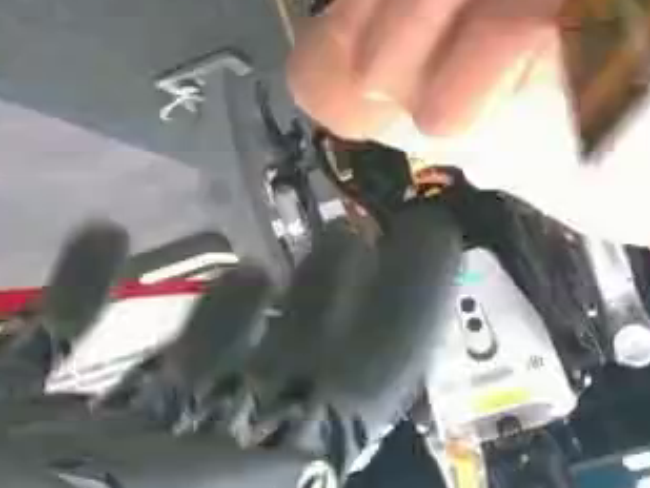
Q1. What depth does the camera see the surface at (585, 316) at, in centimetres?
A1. Looks like 198.7 centimetres.

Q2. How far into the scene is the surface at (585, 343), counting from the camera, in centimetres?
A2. Estimated at 198.1 centimetres.

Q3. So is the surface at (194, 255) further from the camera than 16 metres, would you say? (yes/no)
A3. no

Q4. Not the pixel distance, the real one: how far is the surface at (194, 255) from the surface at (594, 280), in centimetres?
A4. It comes to 605.1 centimetres.

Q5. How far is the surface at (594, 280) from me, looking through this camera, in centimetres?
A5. 193.8 centimetres.

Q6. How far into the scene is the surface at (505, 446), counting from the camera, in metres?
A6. It's 1.999 metres away.

